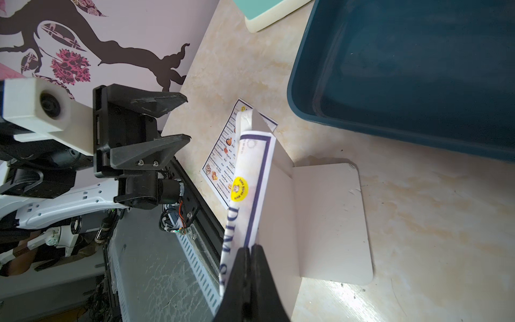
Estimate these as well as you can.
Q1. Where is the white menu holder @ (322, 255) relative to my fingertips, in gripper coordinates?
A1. The hand-frame displacement from the fingertips to the white menu holder @ (322, 255) is 4.2 in right, 6.3 in down and 4.6 in forward.

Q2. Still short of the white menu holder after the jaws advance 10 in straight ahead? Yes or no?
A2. no

